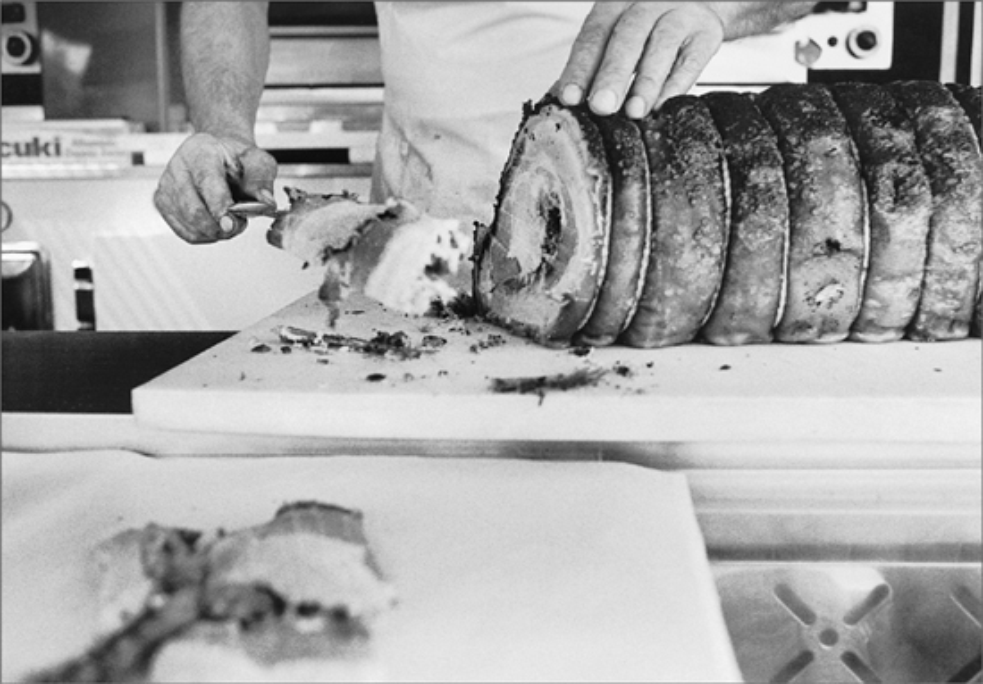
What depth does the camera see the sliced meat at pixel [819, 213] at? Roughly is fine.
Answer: 132 centimeters
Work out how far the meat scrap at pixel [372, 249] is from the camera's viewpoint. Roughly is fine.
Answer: 128 centimeters
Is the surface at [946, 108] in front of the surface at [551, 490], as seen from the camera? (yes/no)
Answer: no
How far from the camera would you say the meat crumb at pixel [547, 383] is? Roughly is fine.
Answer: 117 centimeters
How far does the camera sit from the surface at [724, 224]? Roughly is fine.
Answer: 132 centimeters
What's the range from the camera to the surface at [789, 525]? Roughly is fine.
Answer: 107 centimeters
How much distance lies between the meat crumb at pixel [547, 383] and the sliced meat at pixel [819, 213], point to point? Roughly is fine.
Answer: 31 centimeters
